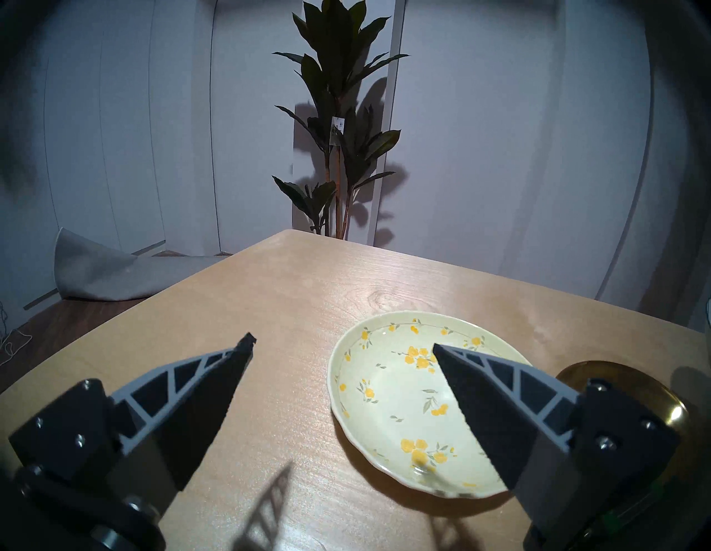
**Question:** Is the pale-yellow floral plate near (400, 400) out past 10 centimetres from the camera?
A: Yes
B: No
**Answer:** A: Yes

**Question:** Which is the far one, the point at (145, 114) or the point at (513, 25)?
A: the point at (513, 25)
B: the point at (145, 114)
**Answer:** B: the point at (145, 114)

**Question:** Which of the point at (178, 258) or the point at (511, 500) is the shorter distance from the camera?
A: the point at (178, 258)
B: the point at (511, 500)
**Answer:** B: the point at (511, 500)

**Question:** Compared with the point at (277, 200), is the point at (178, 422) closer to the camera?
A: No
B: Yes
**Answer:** B: Yes

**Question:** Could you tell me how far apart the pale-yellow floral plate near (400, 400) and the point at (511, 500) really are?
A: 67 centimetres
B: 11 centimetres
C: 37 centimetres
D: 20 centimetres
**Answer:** B: 11 centimetres

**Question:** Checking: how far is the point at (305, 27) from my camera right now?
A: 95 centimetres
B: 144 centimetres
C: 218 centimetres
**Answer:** A: 95 centimetres

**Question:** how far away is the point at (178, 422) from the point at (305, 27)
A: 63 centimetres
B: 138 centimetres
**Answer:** B: 138 centimetres

